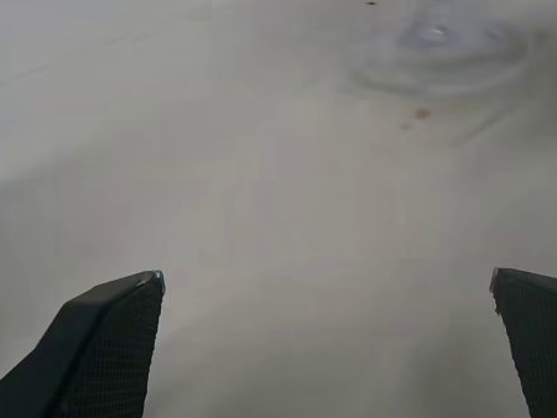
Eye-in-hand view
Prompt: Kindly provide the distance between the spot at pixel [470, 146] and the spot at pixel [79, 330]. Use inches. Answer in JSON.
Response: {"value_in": 6.7}

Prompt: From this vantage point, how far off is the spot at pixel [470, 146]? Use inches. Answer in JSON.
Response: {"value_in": 7.7}

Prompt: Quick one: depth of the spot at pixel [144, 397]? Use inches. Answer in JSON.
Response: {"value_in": 3.4}

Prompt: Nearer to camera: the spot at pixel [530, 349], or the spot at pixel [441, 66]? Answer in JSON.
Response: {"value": "spot at pixel [530, 349]"}

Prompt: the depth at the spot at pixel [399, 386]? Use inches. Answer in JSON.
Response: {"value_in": 4.5}

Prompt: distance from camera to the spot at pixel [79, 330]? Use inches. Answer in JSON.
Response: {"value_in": 2.7}

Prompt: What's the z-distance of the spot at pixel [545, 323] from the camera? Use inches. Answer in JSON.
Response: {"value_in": 3.2}

